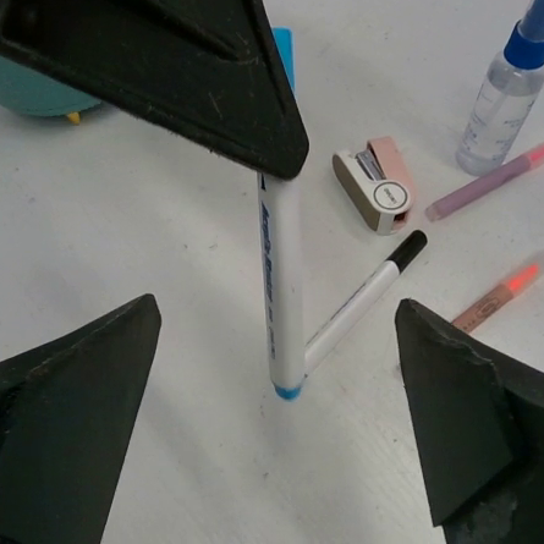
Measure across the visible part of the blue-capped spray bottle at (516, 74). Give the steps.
Actual span ≈ 3.1 cm
Opposite edges: (490, 62), (541, 87)
Span in pixels = sqrt((541 - 490)^2 + (87 - 62)^2) = 57 px
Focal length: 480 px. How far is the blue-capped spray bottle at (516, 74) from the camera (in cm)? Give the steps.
Distance = focal length * actual span / span in pixels = 480 * 3.1 / 57 = 26.1 cm
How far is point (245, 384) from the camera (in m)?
0.277
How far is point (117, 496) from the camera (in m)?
0.254
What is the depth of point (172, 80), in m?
0.113
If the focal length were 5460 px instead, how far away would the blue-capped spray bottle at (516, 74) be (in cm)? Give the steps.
Distance = focal length * actual span / span in pixels = 5460 * 3.1 / 57 = 296.9 cm
